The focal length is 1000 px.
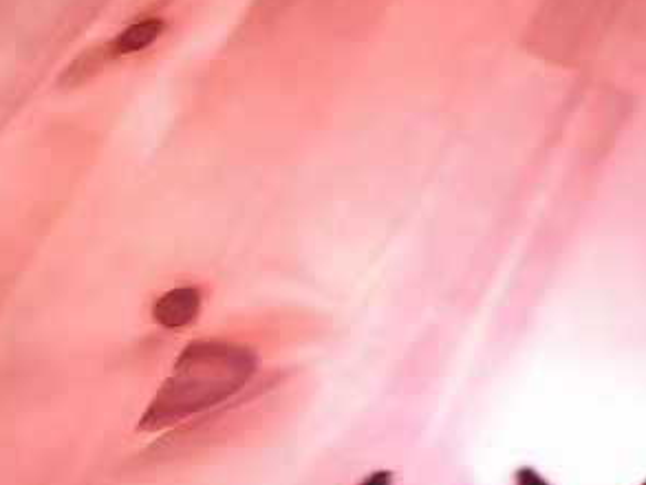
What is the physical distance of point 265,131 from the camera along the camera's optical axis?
13.43 inches

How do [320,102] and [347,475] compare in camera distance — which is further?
[320,102]

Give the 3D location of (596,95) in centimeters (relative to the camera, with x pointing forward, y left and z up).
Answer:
(32.8, -9.0, 4.9)

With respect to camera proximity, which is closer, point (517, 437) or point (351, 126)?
point (517, 437)

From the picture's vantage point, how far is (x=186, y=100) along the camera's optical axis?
0.35 m

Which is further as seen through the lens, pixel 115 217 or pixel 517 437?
pixel 115 217

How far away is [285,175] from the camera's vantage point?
1.092 feet

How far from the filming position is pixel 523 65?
33.6 centimetres

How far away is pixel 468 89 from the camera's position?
1.101 feet

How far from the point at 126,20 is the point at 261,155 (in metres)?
0.08

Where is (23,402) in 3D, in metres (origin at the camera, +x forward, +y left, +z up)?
(0.315, 0.091, -0.049)

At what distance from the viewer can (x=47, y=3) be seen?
37.6cm

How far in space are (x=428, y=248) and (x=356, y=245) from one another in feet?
0.08

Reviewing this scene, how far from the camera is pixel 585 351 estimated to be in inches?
11.57

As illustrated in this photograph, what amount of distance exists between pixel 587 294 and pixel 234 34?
154 millimetres

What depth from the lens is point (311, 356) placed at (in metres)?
0.31

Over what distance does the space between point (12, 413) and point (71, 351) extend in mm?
25

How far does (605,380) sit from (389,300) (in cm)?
7.0

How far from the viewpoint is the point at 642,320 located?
295 mm

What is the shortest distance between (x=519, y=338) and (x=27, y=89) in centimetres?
19.2

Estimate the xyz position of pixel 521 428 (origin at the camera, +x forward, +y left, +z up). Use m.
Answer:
(0.287, -0.058, -0.055)
